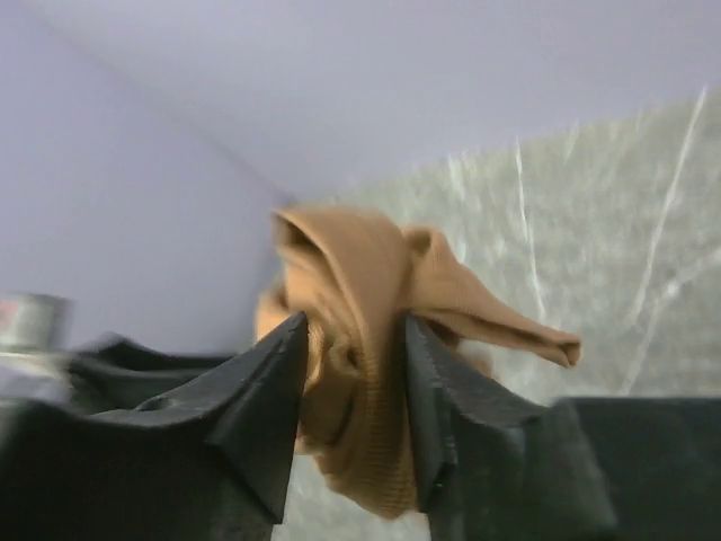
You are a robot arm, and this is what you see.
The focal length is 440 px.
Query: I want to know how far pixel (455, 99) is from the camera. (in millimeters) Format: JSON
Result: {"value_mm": 661}
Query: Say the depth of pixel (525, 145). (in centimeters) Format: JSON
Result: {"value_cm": 69.0}
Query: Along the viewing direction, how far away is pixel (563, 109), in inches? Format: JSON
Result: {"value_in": 24.7}
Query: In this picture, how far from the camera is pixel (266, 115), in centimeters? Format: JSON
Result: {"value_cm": 81.4}
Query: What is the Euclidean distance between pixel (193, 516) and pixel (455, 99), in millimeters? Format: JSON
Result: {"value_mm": 682}
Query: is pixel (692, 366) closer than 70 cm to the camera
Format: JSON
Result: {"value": true}
